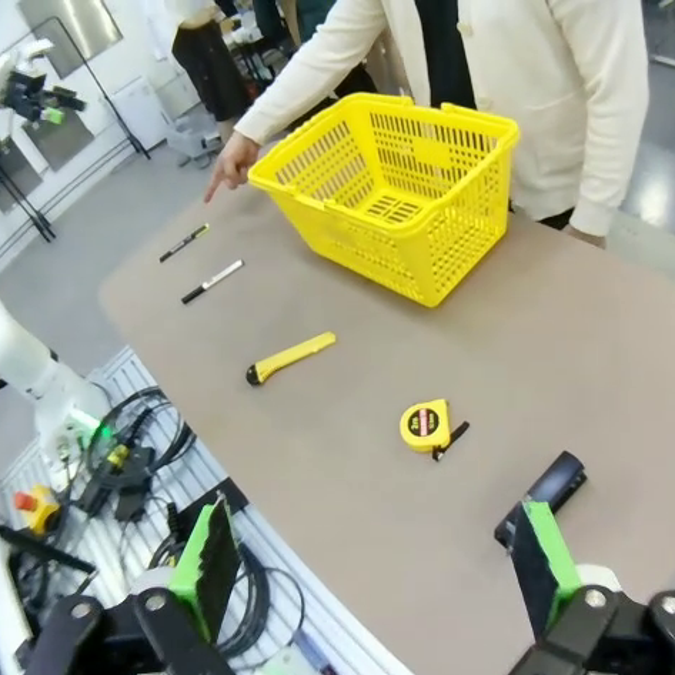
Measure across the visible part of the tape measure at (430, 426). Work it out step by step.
True size ~ 6.8 cm
Endpoints: (410, 406), (449, 445)
Size in pixels = sqrt((449 - 410)**2 + (445 - 406)**2) = 55 px
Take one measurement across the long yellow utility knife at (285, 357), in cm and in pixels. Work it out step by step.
True size ~ 14.1 cm
Endpoints: (247, 379), (330, 333)
Size in pixels = sqrt((330 - 247)**2 + (379 - 333)**2) = 95 px
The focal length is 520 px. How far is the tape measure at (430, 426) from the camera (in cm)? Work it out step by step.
Distance from the camera = focal length * true size / size in pixels = 520 * 6.8 / 55 = 64.3 cm
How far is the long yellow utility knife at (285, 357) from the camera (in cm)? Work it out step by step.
Distance from the camera = focal length * true size / size in pixels = 520 * 14.1 / 95 = 77.2 cm
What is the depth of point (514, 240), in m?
0.765
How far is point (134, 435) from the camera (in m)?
0.960
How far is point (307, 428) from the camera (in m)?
0.682
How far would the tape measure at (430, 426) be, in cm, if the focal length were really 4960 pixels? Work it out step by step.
Distance from the camera = focal length * true size / size in pixels = 4960 * 6.8 / 55 = 613.2 cm
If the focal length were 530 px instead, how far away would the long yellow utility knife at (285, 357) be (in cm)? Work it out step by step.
Distance from the camera = focal length * true size / size in pixels = 530 * 14.1 / 95 = 78.7 cm
